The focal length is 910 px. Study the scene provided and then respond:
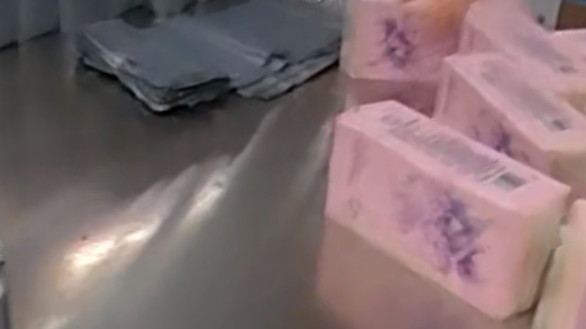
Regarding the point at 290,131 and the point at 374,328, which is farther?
the point at 290,131

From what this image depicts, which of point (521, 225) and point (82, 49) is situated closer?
point (521, 225)

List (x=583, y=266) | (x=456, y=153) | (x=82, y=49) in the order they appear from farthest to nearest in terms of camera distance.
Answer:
(x=82, y=49) > (x=456, y=153) > (x=583, y=266)

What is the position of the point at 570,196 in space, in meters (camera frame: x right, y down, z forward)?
(0.272, 0.031, 0.938)

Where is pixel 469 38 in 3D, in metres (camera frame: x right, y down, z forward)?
(0.265, -0.191, 1.402)

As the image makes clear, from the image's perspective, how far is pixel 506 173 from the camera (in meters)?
0.96

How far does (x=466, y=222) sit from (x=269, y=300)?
27.8 centimetres

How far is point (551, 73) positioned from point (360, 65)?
13.63 inches

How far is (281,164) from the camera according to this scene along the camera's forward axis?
4.214 feet

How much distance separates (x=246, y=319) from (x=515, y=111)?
1.290 ft

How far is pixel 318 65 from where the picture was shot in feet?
4.76

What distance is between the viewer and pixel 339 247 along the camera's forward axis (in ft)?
3.37

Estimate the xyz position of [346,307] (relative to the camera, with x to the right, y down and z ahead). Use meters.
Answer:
(0.057, 0.156, 1.018)

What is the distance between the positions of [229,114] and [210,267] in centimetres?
21.9

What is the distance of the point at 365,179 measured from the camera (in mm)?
1010

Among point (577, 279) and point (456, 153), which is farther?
point (456, 153)

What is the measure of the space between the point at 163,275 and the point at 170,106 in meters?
0.23

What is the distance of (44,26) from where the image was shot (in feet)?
4.47

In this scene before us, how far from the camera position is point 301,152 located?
4.271 ft

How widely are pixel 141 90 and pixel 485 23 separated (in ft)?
1.69

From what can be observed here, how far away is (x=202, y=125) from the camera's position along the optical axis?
4.136 ft

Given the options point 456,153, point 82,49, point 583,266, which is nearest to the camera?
point 583,266

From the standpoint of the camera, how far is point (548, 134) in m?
1.04
